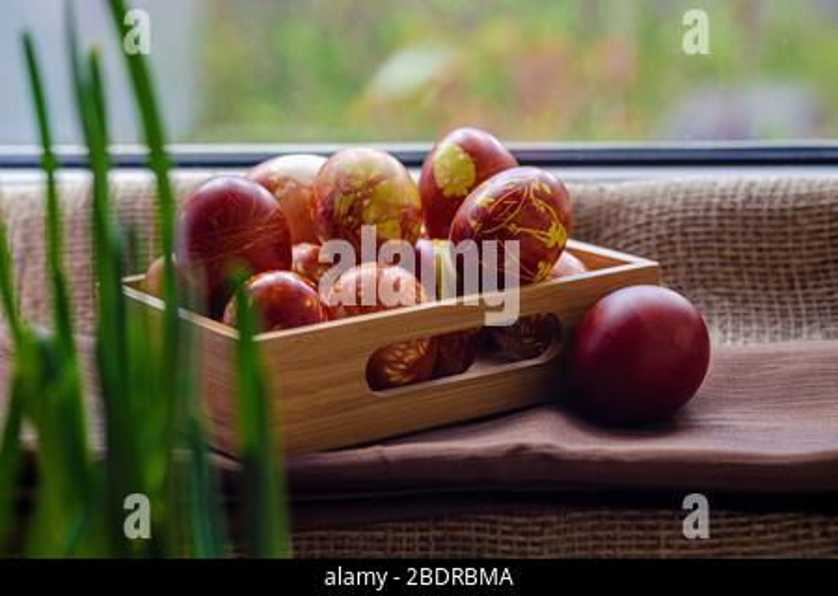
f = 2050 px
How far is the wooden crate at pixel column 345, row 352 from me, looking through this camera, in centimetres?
about 79.8 cm

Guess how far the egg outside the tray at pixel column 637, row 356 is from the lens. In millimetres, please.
about 820 mm

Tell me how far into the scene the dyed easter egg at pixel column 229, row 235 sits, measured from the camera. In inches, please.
about 32.7 in

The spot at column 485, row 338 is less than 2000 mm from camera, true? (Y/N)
Y

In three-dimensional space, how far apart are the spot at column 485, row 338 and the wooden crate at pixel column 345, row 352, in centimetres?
about 9.7 cm

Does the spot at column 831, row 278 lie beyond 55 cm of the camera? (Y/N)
Y

